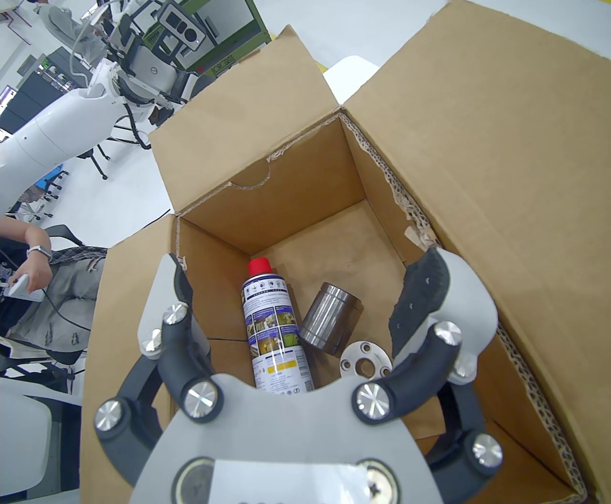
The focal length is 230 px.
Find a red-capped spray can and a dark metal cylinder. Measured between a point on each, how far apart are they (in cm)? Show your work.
Red-capped spray can: pixel (277, 323), depth ≈ 26.7 cm
Dark metal cylinder: pixel (329, 318), depth ≈ 25.8 cm
Gap across the image ≈ 6.1 cm
Depth gap = 26.7 - 25.8 = 0.9 cm
Distance = sqrt(gap across the image^2 + depth gap^2) = sqrt(6.1^2 + 0.9^2) = 6.2 cm
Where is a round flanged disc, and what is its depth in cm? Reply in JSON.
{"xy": [365, 362], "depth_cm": 25.3}
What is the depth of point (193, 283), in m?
0.253
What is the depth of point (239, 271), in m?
0.349
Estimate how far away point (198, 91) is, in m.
0.324
